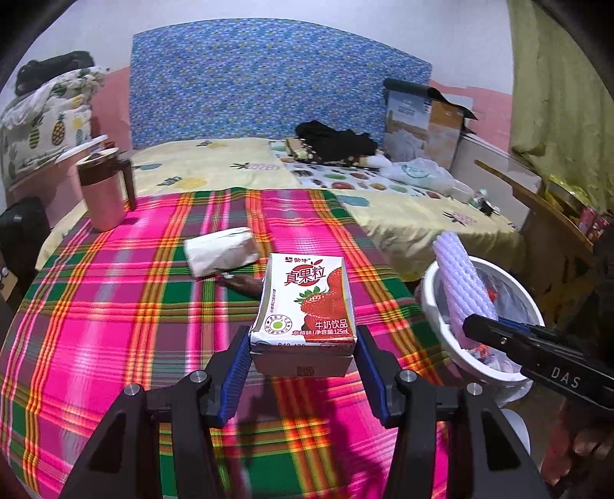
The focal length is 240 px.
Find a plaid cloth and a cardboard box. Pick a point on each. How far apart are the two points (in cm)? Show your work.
Plaid cloth: pixel (114, 312), depth ≈ 19.7 cm
Cardboard box: pixel (303, 329), depth ≈ 11.1 cm
Gap across the image ≈ 21.2 cm
Depth gap = 19.7 − 11.1 = 8.6 cm
Total distance = √(gap across the image² + depth gap²) = √(21.2² + 8.6²) = 22.9 cm
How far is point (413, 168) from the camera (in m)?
0.99
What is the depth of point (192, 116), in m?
1.04
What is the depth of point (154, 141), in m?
1.06
